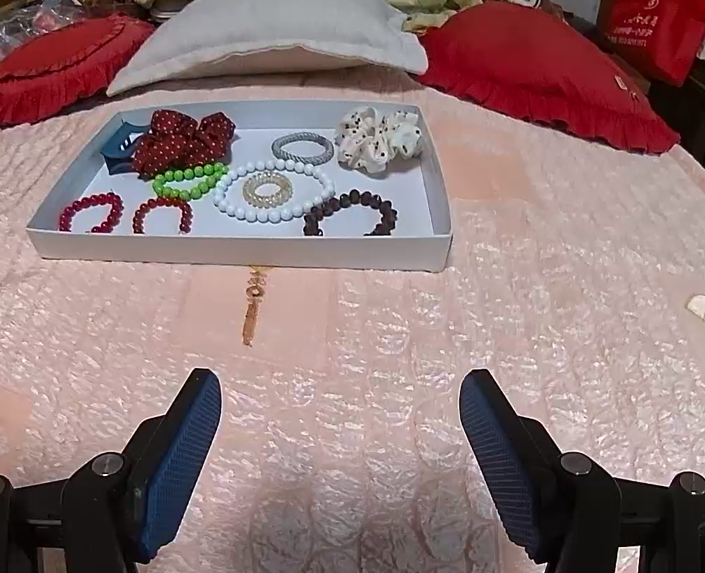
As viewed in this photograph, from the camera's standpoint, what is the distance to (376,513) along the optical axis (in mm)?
194

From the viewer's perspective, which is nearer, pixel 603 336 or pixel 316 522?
pixel 316 522

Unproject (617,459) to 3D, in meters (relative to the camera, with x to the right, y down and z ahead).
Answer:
(0.158, 0.104, 0.208)

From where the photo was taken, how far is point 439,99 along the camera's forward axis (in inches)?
18.61

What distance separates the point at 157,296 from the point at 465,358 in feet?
0.682

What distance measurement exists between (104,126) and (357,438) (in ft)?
1.313

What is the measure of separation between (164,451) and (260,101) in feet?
1.334

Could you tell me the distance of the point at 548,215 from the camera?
1.154ft

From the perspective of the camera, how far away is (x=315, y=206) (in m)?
0.331

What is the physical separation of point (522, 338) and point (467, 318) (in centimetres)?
4.0

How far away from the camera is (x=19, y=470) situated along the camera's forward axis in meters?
0.183

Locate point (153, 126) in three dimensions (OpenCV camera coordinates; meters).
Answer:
(-0.189, -0.152, 0.362)

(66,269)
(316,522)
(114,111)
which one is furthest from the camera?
(114,111)

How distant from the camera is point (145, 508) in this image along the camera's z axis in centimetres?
6.5

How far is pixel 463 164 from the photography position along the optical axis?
0.394 metres

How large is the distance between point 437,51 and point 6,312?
60.5 centimetres

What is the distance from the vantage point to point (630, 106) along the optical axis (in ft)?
1.457

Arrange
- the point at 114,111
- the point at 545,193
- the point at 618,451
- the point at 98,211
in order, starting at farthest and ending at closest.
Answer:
the point at 114,111, the point at 545,193, the point at 98,211, the point at 618,451

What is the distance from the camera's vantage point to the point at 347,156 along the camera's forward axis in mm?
368

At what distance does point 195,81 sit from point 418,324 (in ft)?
1.540

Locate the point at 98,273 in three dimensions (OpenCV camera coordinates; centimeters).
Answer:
(-19.2, -0.8, 28.8)

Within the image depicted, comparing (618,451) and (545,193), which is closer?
(618,451)
